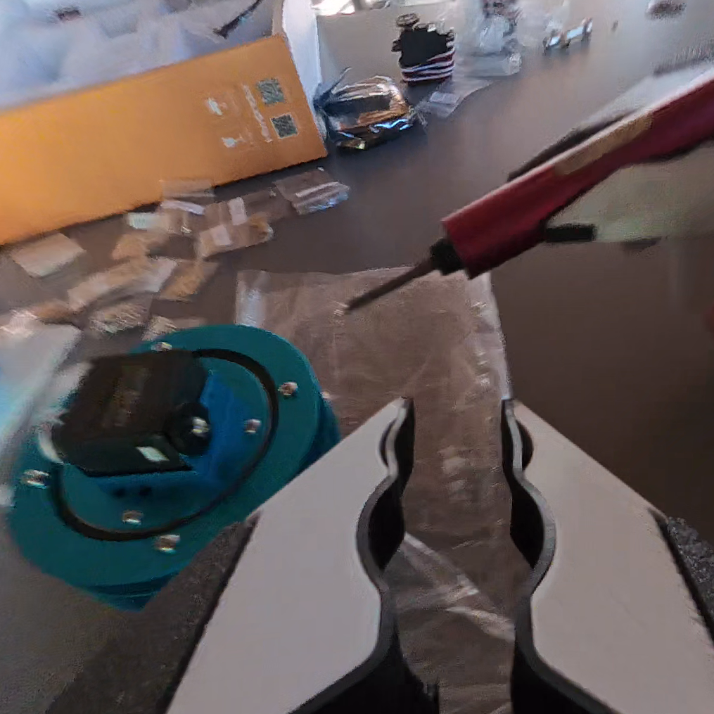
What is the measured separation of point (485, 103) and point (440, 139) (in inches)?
2.38

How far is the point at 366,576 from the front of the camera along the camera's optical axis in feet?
0.261

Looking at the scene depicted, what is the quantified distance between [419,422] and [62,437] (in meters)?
0.155

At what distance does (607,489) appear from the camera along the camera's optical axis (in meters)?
0.092

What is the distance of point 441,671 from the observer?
0.205 metres

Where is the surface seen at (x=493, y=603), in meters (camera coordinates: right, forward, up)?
(0.058, 0.217, -0.104)

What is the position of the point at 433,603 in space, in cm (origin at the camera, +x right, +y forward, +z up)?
(3.4, 22.5, -10.6)

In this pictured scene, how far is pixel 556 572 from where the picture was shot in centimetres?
7.5

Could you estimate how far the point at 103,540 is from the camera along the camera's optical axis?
0.683 ft

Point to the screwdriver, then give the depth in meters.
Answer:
(595, 179), 0.167 meters

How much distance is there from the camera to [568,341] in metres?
0.305

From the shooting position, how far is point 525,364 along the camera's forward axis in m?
0.303

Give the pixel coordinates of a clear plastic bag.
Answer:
(375, 354)

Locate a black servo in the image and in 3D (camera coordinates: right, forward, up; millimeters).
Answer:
(120, 420), at (-75, 208, -25)

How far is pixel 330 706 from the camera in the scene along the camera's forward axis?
6.1cm
